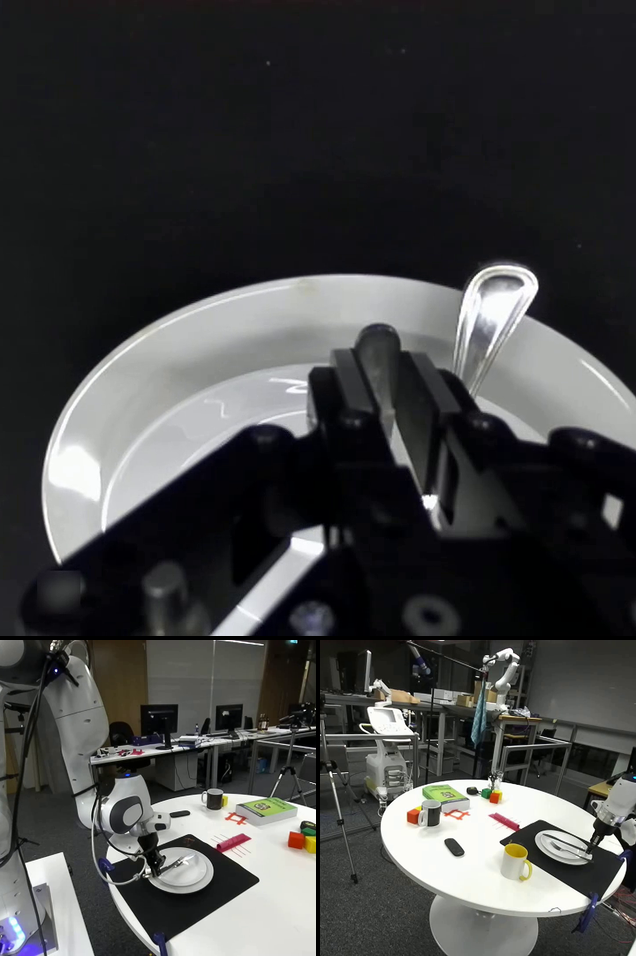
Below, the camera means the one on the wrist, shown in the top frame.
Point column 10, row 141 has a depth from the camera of 211 mm.
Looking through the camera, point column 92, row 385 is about 232 mm away.
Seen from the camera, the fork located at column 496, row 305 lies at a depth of 190 mm.
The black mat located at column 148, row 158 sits 209 mm from the camera.
